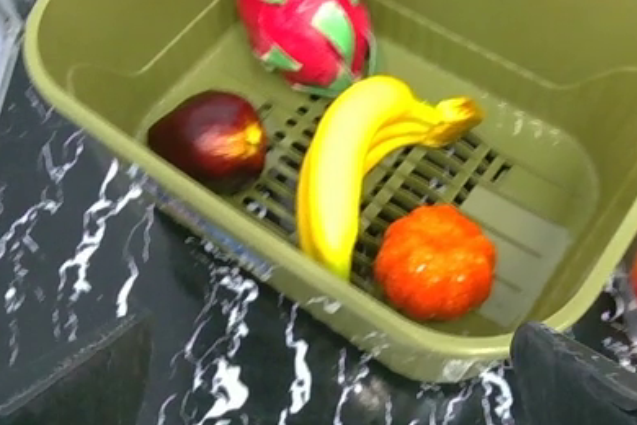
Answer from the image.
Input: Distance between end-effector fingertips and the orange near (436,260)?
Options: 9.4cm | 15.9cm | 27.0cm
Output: 27.0cm
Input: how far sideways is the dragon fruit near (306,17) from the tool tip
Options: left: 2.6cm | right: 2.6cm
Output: left: 2.6cm
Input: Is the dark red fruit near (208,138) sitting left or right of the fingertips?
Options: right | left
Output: left
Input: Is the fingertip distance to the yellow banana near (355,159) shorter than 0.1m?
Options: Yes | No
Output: No
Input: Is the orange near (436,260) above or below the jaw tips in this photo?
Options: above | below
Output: above
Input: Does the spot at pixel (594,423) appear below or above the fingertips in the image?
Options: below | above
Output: below
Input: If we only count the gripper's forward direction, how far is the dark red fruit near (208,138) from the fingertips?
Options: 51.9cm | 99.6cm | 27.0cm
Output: 27.0cm
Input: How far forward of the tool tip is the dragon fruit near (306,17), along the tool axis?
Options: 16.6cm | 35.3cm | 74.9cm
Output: 35.3cm
